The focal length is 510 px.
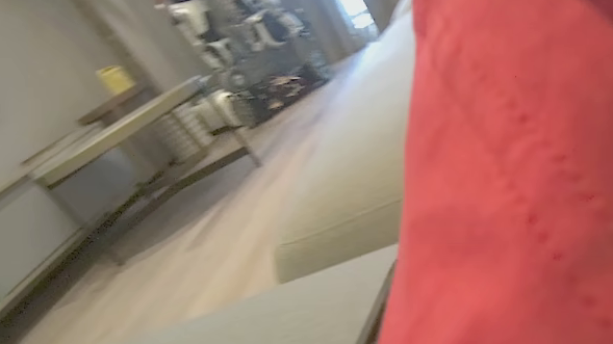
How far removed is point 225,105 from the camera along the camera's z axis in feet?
11.696

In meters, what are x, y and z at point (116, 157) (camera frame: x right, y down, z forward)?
(-0.964, -0.063, 2.984)

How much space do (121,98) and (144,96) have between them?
15.1 cm

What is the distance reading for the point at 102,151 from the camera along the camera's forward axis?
2166mm

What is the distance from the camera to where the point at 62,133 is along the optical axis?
10.617 feet

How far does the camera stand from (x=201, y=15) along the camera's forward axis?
3784 millimetres

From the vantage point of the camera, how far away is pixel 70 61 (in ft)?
11.511

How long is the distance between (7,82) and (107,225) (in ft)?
2.884

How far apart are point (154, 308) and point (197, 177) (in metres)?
0.960

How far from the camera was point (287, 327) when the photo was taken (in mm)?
362

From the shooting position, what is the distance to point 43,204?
258.0 centimetres

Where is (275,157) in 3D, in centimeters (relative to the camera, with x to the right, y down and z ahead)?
(-13.5, -6.3, 250.1)

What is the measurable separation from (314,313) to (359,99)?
592mm

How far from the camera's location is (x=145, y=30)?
411.4 centimetres

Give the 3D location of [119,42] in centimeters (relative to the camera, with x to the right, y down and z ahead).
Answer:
(-110.3, -77.7, 354.7)

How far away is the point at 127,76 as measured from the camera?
3343 millimetres
